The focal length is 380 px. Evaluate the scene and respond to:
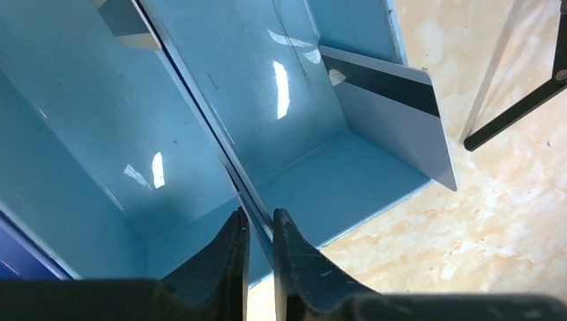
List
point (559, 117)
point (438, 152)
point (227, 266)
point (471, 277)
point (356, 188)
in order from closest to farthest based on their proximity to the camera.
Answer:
point (227, 266), point (438, 152), point (356, 188), point (559, 117), point (471, 277)

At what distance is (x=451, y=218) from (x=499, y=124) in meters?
0.081

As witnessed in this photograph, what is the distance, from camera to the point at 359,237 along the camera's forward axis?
270 mm

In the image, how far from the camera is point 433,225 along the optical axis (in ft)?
0.937

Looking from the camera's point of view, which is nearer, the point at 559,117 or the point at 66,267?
the point at 66,267

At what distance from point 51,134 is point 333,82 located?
0.144 metres

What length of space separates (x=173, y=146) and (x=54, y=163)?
0.188 ft

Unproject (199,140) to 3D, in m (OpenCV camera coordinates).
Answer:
(-0.045, -0.011, 0.201)

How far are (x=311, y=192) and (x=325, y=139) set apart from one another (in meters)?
0.041

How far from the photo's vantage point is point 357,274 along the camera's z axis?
0.285 meters

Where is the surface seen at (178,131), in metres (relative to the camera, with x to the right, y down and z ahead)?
(-0.055, -0.015, 0.196)

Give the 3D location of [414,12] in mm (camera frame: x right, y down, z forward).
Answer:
(70, -80, 211)

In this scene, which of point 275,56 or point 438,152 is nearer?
point 438,152

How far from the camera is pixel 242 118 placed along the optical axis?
8.02 inches

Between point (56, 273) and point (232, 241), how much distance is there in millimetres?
79

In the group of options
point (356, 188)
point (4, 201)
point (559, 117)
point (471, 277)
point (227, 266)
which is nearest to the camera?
point (227, 266)

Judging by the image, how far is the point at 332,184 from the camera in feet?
0.633

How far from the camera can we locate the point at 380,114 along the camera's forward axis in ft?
0.577

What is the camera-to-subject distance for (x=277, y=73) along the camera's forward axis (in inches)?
7.85

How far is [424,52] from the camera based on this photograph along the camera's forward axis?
0.223 m

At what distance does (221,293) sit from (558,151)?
309 millimetres

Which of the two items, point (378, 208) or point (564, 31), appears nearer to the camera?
point (378, 208)

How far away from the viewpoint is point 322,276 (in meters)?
0.083
